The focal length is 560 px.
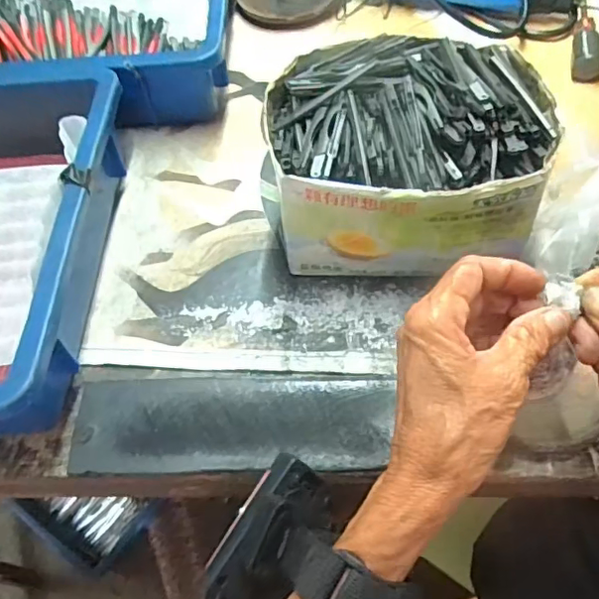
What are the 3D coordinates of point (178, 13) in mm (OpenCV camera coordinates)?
(-129, -303, 589)

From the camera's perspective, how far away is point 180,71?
1.478ft

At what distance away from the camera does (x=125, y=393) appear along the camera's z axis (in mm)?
348

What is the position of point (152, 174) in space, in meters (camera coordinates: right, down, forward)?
(-0.126, -0.107, 0.475)

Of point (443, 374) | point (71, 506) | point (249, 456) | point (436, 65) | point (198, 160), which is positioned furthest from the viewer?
point (71, 506)

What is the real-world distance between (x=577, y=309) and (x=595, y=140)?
0.880 feet

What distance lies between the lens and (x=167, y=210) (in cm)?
45.3

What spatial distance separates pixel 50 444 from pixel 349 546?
21.0 cm

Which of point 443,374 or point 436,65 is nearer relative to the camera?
point 443,374

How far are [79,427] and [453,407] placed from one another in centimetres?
22.9

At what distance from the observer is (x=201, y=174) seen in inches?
18.52

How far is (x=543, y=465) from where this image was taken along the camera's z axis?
1.063 feet

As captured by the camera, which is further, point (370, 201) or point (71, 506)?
point (71, 506)

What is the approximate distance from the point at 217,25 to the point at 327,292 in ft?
0.804

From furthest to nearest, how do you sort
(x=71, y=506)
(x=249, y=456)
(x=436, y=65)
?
(x=71, y=506), (x=436, y=65), (x=249, y=456)

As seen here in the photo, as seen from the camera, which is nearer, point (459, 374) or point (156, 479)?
point (459, 374)

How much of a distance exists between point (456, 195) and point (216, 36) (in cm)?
25.9

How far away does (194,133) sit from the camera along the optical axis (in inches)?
19.73

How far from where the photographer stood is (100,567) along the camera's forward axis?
846 mm

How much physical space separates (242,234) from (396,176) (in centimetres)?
14.9

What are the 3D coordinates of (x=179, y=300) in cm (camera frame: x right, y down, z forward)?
(-8.6, 0.1, 40.1)

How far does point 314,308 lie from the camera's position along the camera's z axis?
15.40 inches

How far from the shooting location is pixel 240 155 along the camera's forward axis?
477 millimetres
